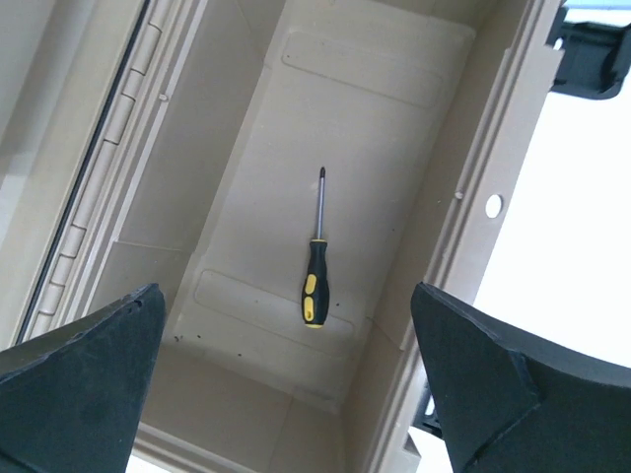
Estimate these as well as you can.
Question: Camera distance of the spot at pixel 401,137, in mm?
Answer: ~431 mm

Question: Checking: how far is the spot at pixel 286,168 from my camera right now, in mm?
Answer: ~433 mm

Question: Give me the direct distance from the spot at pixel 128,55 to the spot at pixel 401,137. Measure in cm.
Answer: ~26.5 cm

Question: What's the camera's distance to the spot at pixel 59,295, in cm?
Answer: ~25.8 cm

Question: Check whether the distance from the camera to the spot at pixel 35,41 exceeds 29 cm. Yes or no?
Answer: no

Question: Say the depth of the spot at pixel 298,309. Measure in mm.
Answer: ~426 mm

